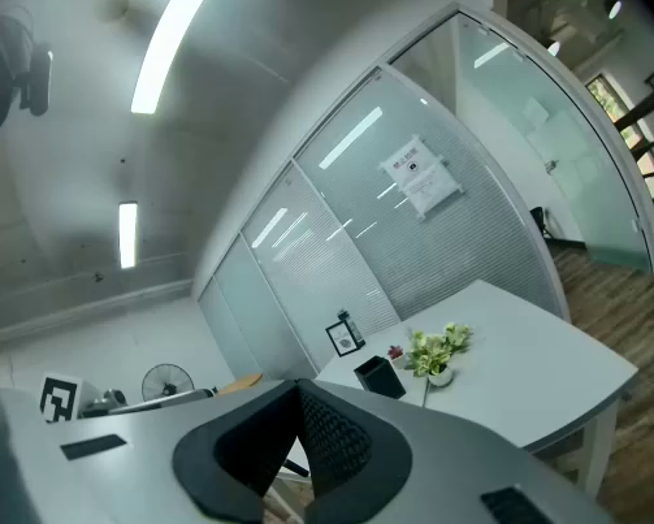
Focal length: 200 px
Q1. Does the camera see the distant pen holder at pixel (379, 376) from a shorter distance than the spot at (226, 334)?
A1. yes

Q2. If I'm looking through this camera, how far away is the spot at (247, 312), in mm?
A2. 2513

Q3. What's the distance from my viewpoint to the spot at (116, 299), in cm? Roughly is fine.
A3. 210

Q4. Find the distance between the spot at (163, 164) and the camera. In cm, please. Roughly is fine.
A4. 205

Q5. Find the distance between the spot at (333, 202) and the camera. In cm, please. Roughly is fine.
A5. 164

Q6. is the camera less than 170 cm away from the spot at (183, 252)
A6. no

